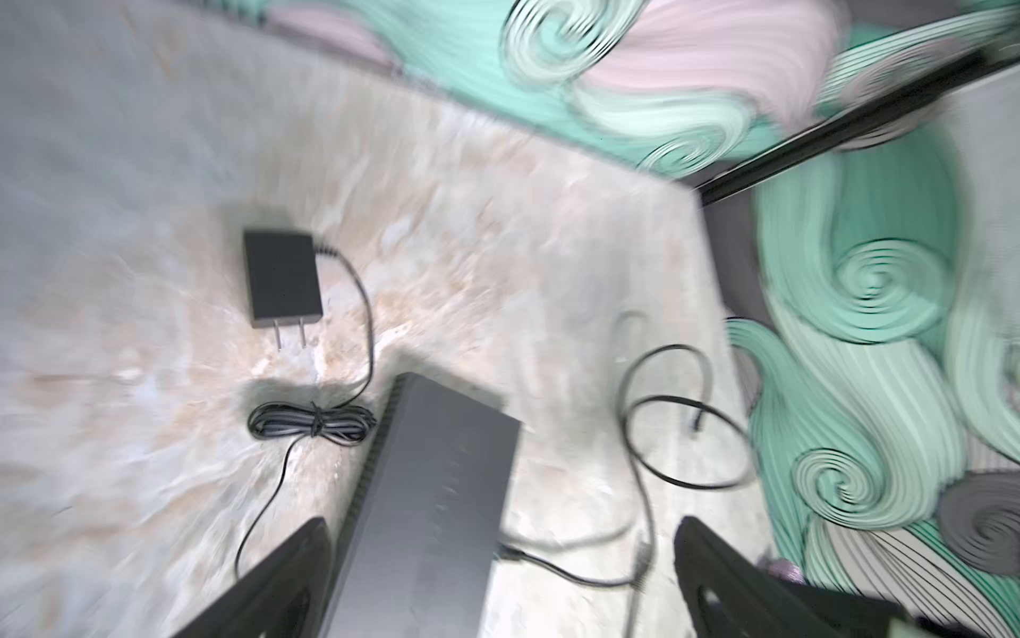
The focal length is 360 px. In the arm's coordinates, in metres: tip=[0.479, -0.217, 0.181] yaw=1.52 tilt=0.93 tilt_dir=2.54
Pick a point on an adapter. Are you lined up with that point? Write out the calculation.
Adapter: at (278, 253)
Where the gripper would land if lowered straight down: (343, 482)
Error right in the picture ~ -0.057 m
Error up in the picture ~ 0.119 m
Picture right, in the arm's axes = (cos(yaw), sin(yaw)) = (cos(1.52), sin(1.52)) = (0.051, 0.999)
Picture up, in the arm's axes = (-sin(yaw), cos(yaw)) = (-0.999, 0.051)
Move = error right * picture right + error up * picture up = -0.057 * (0.051, 0.999) + 0.119 * (-0.999, 0.051) = (-0.122, -0.051) m
Target = tip + move = (0.479, -0.217) + (-0.122, -0.051) = (0.357, -0.268) m
Length of the move = sqrt((-0.122)**2 + (-0.051)**2) = 0.132 m
Lined up (within 0.02 m)? 0.132 >= 0.02, so no
